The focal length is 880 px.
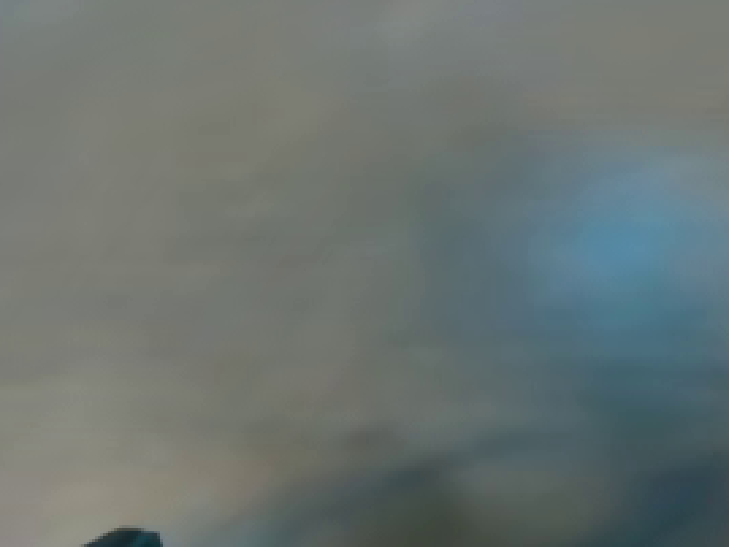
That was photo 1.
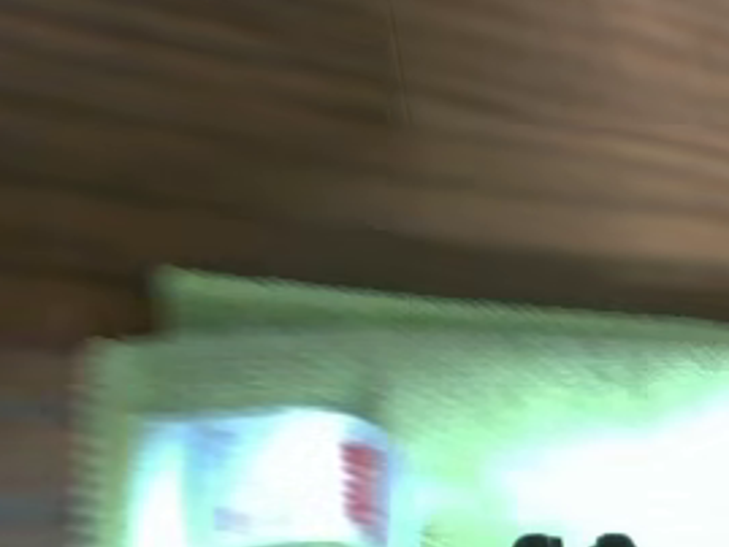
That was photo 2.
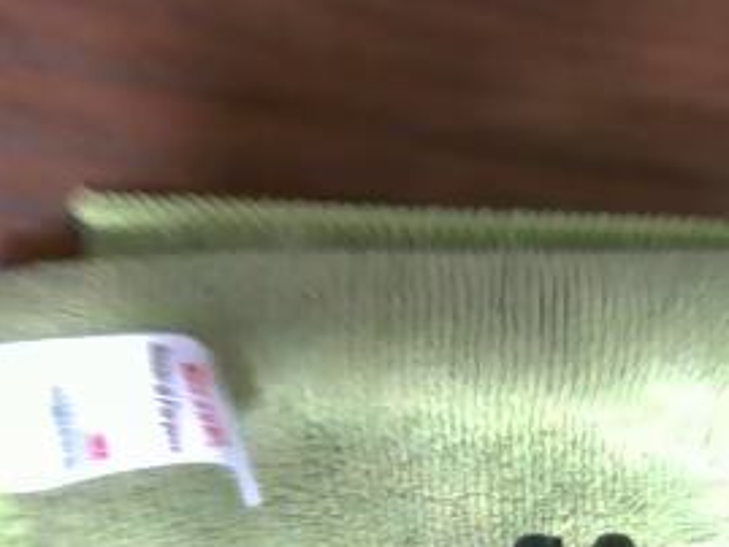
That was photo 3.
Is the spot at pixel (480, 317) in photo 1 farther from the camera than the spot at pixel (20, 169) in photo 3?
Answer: Yes
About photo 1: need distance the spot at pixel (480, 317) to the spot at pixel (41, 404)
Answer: About 106 mm
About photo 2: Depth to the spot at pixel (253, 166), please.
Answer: About 146 mm
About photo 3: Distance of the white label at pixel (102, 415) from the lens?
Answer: About 142 mm
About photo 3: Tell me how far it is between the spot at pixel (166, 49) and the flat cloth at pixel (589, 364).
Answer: About 90 mm
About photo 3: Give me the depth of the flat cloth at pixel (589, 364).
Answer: About 160 mm
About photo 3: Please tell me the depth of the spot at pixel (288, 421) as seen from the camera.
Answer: About 153 mm
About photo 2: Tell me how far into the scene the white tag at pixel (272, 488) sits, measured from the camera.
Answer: About 141 mm
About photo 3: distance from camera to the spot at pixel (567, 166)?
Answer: About 162 mm
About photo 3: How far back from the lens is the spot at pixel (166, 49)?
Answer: About 150 mm
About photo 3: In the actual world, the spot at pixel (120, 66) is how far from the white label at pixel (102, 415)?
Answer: About 54 mm
